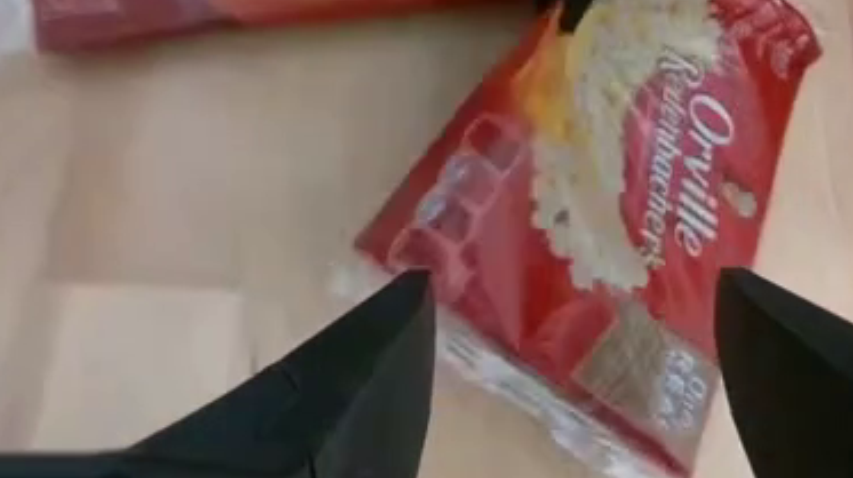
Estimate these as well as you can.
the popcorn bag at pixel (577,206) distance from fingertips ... 80 mm
